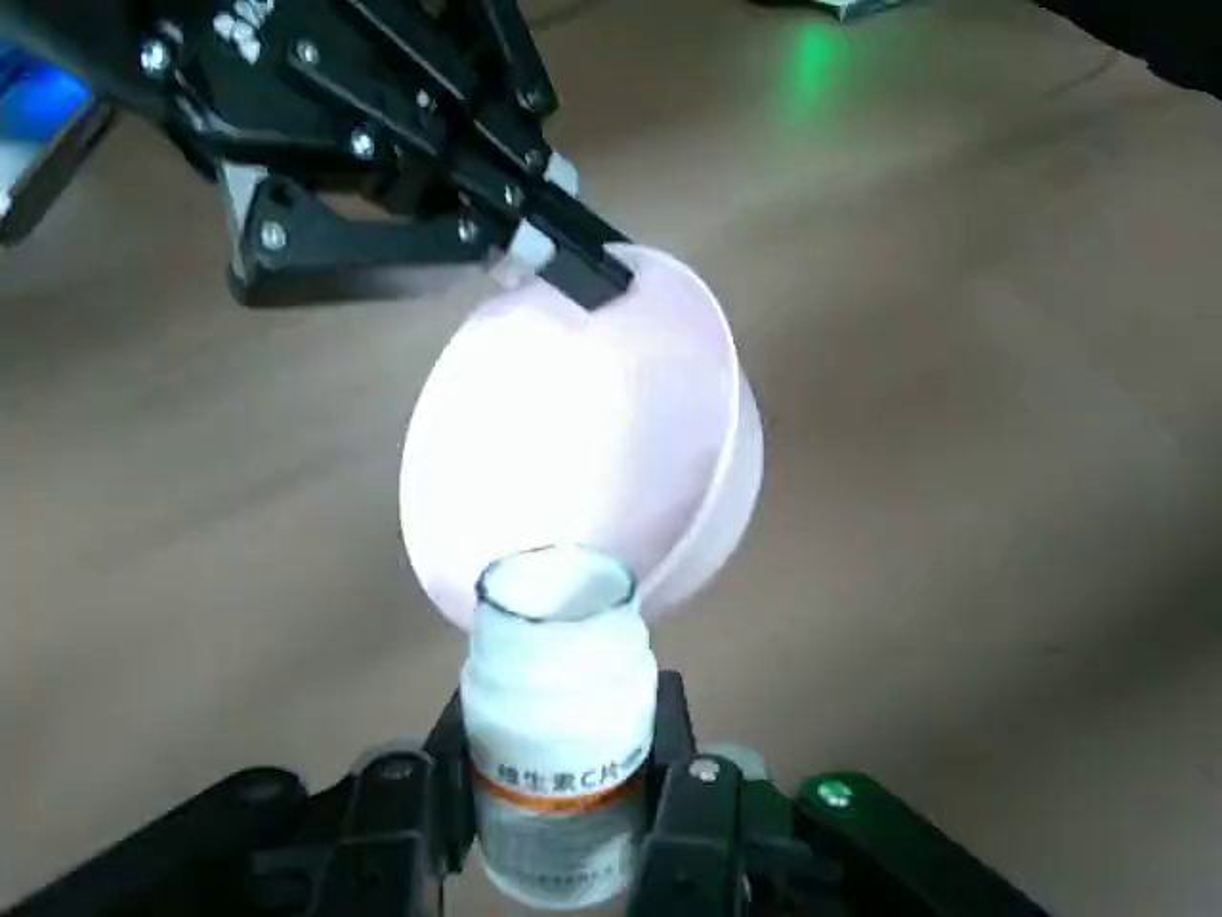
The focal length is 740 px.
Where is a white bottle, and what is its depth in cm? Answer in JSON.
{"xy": [562, 667], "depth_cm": 10.9}
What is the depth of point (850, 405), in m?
0.49
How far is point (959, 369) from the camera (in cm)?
51.1
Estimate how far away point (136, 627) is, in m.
0.42
